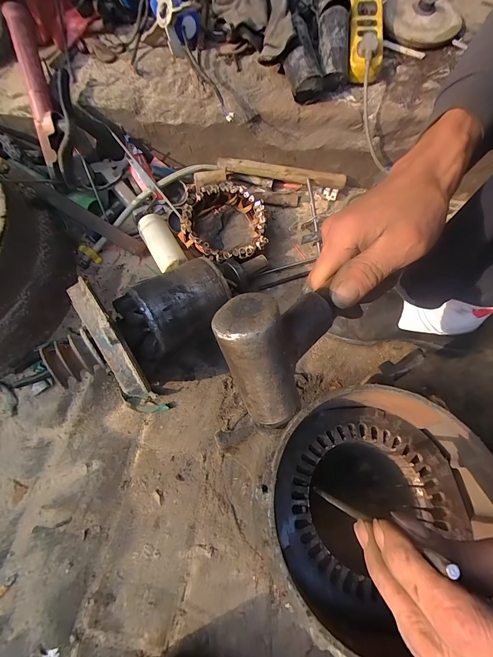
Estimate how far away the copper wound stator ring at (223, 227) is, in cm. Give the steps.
Edge pixels: (179, 221), (267, 221)
Physical size ≈ 16.9 cm
Size in the image = 267 − 179 = 88 px
Focal length ≈ 300 px
Depth = focal length × physical size / size in the image = 300 × 16.9 / 88 = 57.6 cm
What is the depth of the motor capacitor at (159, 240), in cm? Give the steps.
Edge pixels: (145, 215), (176, 268)
Physical size ≈ 11.7 cm
Size in the image = √((176 − 145)² + (268 − 215)²) = 61 px
Depth = focal length × physical size / size in the image = 300 × 11.7 / 61 = 57.5 cm
